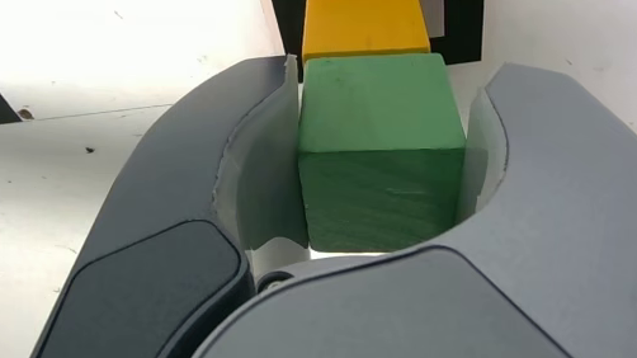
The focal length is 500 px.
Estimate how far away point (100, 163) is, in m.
0.320
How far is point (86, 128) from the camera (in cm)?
30.0
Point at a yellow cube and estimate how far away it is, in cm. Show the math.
Location: (372, 20)
Edges: (305, 27), (422, 18)
Span in pixels = sqrt((422 - 305)**2 + (27 - 18)**2) = 117 px
Real span ~ 3.9 cm
Depth = focal length * real span / span in pixels = 500 * 3.9 / 117 = 16.7 cm
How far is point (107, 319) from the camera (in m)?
0.064
